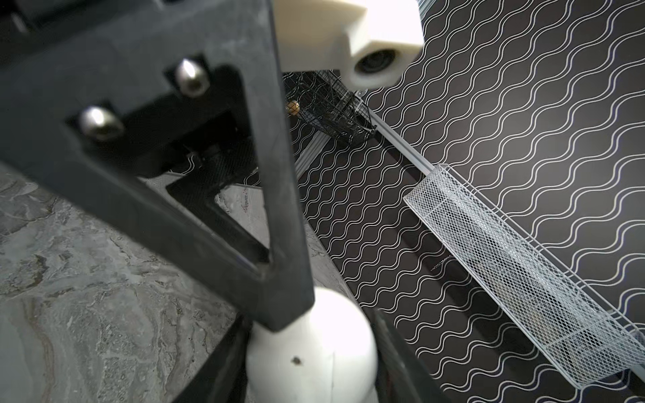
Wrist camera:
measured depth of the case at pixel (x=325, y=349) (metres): 0.074
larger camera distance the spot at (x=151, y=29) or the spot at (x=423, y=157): spot at (x=423, y=157)
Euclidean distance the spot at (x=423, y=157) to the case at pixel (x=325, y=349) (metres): 0.633
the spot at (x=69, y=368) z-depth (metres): 0.249
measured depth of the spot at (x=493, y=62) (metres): 0.579
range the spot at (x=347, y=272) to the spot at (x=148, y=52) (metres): 0.771
